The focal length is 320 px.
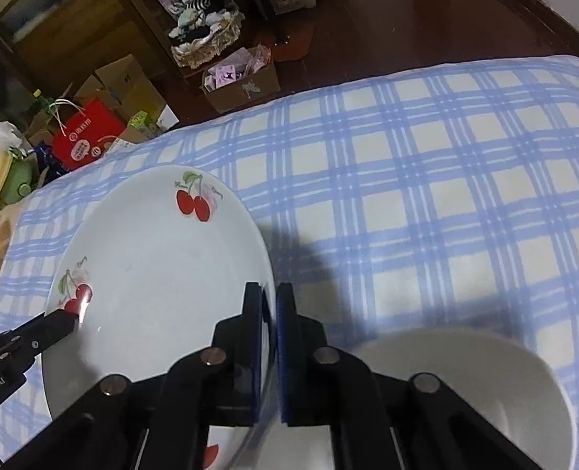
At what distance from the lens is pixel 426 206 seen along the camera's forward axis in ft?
0.683

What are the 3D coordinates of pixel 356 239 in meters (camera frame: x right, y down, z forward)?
(0.045, 0.003, 0.216)

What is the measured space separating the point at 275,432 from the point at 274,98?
3.286 feet

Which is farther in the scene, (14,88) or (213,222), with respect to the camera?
(14,88)

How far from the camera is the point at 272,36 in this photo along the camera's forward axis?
3.644 ft

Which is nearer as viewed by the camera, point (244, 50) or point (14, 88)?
point (244, 50)

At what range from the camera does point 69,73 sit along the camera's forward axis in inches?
42.79

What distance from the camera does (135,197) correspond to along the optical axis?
178 millimetres

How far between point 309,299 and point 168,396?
15.3 cm

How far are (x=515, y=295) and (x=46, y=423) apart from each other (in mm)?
430

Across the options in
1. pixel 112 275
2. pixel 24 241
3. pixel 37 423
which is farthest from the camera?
pixel 24 241

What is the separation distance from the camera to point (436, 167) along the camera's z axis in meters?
0.218

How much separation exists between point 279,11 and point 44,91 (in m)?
1.210

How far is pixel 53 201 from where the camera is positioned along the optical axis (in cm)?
38.2

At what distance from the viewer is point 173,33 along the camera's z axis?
99.0 cm

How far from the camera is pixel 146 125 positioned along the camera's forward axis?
3.042 feet

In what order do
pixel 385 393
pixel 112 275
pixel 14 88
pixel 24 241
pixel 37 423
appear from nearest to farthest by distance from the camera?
1. pixel 385 393
2. pixel 112 275
3. pixel 37 423
4. pixel 24 241
5. pixel 14 88

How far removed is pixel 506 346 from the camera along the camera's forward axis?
0.355ft

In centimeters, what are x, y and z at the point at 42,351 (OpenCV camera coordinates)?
(-15.8, 8.1, 15.5)

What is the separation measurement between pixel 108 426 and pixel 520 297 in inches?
8.25

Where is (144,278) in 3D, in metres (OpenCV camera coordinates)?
(-0.089, 0.028, 0.185)

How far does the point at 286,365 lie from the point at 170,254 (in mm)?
120

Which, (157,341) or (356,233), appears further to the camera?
(356,233)
